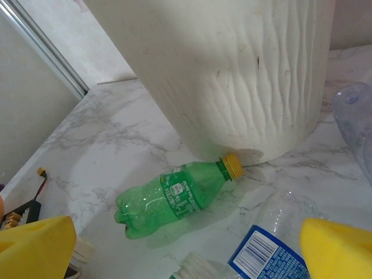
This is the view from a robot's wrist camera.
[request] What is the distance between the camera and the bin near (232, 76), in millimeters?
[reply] About 197 millimeters from the camera.
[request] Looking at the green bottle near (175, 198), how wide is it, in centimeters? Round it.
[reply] 5 centimeters
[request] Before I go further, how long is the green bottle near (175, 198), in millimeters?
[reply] About 159 millimeters.
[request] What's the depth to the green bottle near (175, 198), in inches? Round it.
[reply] Roughly 10 inches from the viewpoint.
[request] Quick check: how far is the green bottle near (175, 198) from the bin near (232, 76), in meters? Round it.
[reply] approx 0.14 meters
